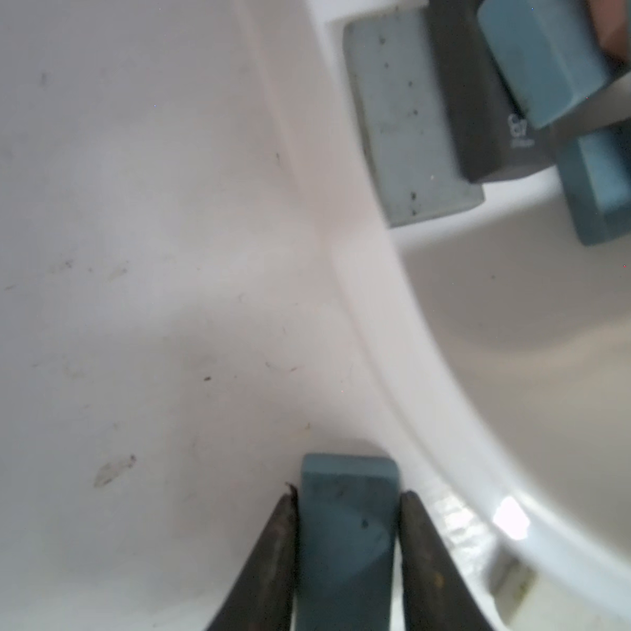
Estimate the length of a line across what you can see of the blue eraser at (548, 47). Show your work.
Actual size ≈ 1.9 cm
Opposite edges: (499, 70), (592, 28)
Size in the image = sqrt((592 - 499)^2 + (70 - 28)^2) = 102 px
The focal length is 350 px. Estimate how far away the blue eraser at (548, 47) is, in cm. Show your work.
Distance from the camera = focal length * actual size / size in the image = 350 * 1.9 / 102 = 6.5 cm
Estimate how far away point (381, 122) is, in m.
0.080
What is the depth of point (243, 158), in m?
0.091
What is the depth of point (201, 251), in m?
0.092
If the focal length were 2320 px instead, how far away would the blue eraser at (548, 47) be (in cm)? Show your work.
Distance from the camera = focal length * actual size / size in the image = 2320 * 1.9 / 102 = 43.2 cm
